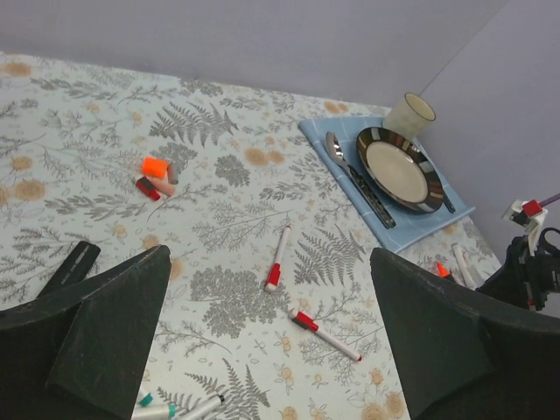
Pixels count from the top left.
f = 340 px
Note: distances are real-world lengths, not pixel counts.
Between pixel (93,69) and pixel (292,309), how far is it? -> 0.464 m.
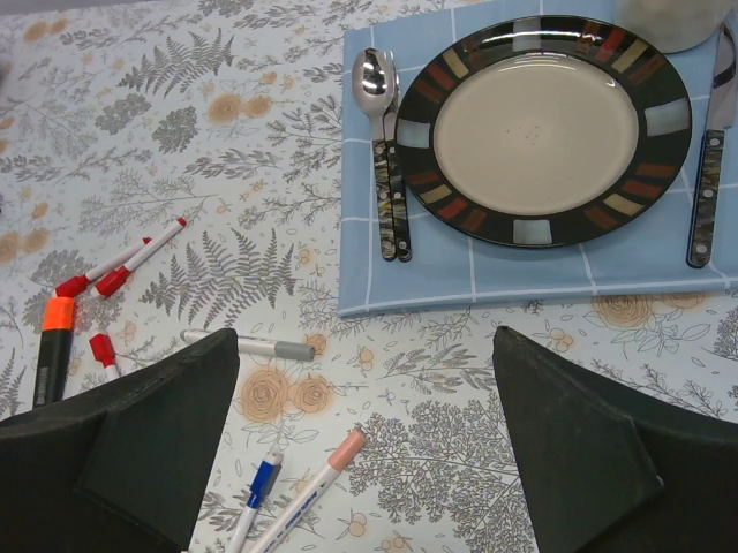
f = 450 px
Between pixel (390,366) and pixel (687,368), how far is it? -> 0.202 m.
